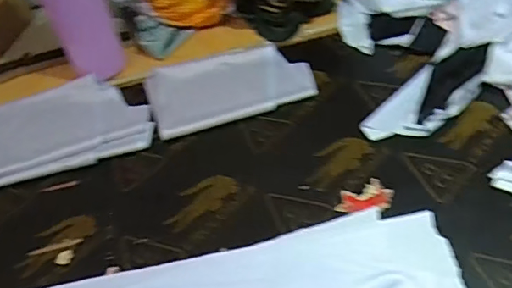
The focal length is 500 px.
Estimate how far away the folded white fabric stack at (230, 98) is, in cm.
82.6
